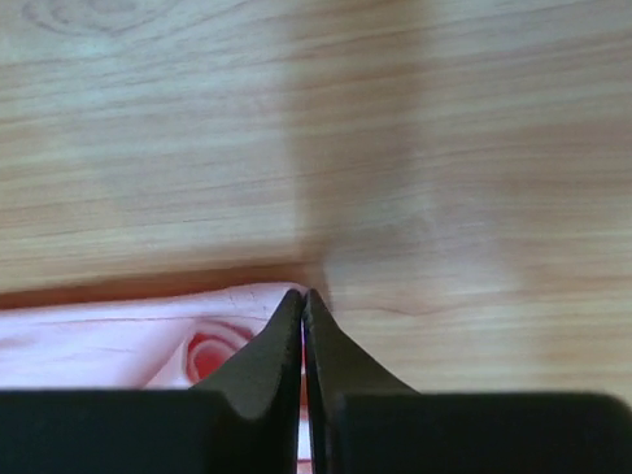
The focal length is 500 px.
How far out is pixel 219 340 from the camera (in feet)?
0.557

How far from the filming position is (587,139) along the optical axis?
4.50 inches

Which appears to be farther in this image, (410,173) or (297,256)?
(297,256)

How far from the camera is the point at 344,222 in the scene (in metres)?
0.138

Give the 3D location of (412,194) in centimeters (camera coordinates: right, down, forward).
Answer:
(2.5, -1.1, 13.0)

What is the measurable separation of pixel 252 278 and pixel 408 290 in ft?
0.159

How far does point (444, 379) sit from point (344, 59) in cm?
13.2

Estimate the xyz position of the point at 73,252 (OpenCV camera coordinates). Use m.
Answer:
(-0.076, 0.005, 0.156)

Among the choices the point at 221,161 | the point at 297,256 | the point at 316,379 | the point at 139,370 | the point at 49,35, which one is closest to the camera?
the point at 316,379

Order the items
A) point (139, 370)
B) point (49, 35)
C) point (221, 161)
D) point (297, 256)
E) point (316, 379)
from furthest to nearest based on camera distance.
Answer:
point (139, 370), point (297, 256), point (221, 161), point (49, 35), point (316, 379)

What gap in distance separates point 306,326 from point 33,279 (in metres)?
0.105

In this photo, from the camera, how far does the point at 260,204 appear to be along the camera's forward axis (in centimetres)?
13.6

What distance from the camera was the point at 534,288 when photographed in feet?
0.497

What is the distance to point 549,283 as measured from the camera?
0.490ft

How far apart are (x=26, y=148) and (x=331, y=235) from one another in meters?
0.084

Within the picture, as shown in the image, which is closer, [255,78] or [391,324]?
[255,78]

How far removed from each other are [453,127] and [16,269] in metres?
0.144

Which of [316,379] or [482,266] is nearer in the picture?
[316,379]

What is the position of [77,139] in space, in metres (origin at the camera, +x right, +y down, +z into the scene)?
(-0.060, -0.025, 0.125)

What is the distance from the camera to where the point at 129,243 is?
0.495 ft

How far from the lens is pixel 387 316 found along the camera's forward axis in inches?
6.55

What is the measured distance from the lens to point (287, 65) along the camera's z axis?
0.107m

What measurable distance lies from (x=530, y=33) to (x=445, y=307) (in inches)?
3.46
